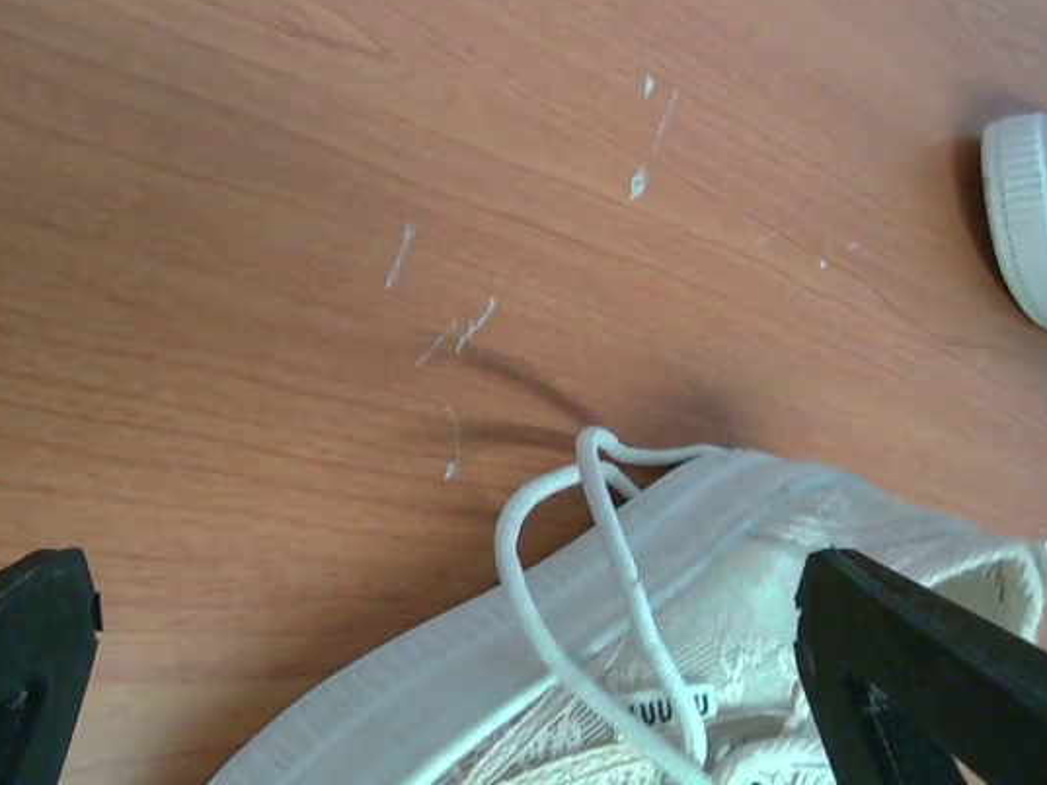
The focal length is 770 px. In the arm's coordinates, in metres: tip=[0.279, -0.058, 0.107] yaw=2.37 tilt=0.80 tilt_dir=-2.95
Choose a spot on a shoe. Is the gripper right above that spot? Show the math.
Shoe: at (1024, 162)
Where the gripper would land: (232, 538)
Error right in the picture ≈ 0.339 m
Error up in the picture ≈ 0.154 m
Picture right, in the arm's axes = (cos(yaw), sin(yaw)) = (cos(2.37), sin(2.37)) = (-0.717, 0.697)
Picture up, in the arm's axes = (-sin(yaw), cos(yaw)) = (-0.697, -0.717)
Move = error right × picture right + error up × picture up = 0.339 × (-0.717, 0.697) + 0.154 × (-0.697, -0.717) = (-0.350, 0.126) m
Target = tip + move = (0.279, -0.058) + (-0.350, 0.126) = (-0.071, 0.068) m
Length of the move = √((-0.350)² + 0.126²) = 0.372 m
Lined up (within 0.02 m)? 0.372 ≥ 0.02, so no
